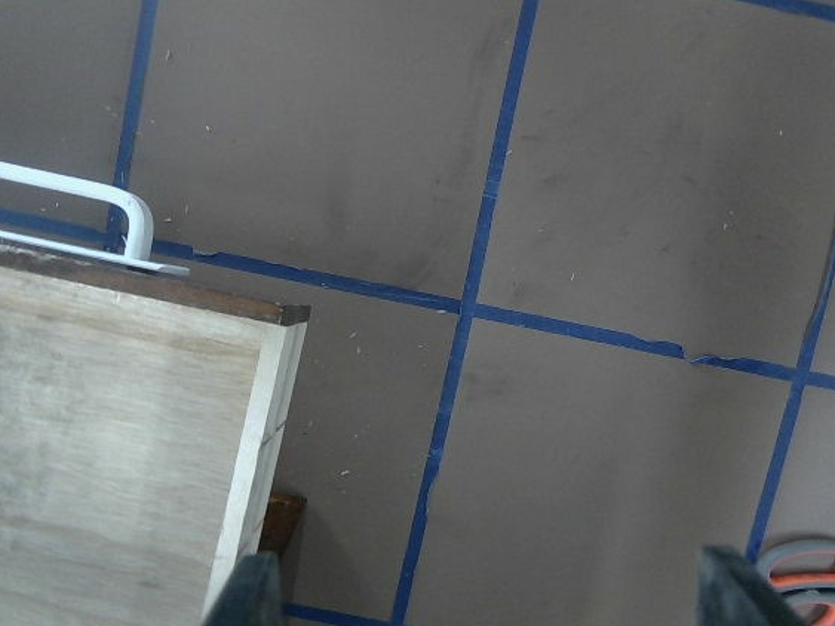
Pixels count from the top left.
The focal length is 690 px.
Under 10 inches from my fingertips to the scissors?
(1) No
(2) Yes
Answer: (1)
